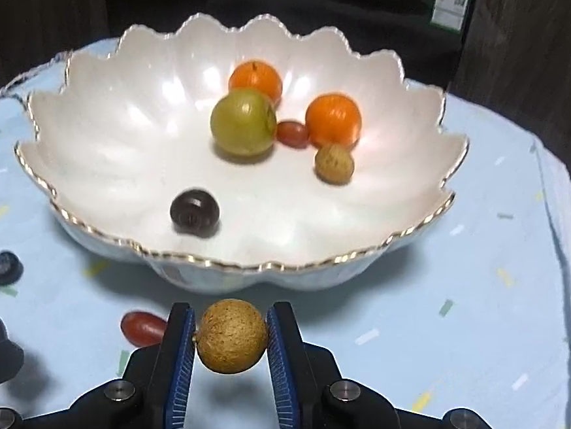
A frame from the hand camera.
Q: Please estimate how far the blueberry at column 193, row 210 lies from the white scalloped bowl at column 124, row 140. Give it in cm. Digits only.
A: 10.9
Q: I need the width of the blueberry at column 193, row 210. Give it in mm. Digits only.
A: 29
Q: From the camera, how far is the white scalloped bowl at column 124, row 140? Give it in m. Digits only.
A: 0.299
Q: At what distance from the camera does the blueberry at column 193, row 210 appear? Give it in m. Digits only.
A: 0.226
